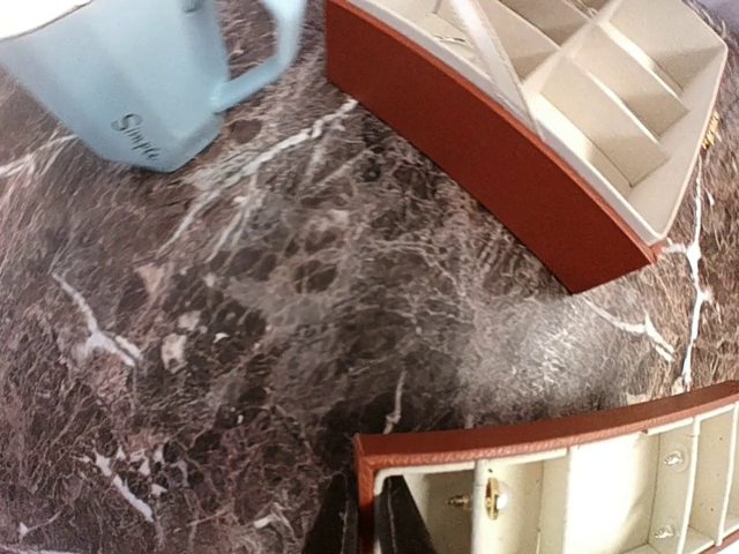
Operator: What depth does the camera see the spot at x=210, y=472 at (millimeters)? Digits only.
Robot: 145
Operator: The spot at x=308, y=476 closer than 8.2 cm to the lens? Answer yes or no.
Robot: No.
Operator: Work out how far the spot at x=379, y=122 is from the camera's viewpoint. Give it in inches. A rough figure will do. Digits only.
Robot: 7
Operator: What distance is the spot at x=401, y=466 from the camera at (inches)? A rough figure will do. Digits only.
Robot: 3
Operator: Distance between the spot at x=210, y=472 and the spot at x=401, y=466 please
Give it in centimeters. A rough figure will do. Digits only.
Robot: 11
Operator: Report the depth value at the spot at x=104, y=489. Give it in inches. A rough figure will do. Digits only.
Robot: 5
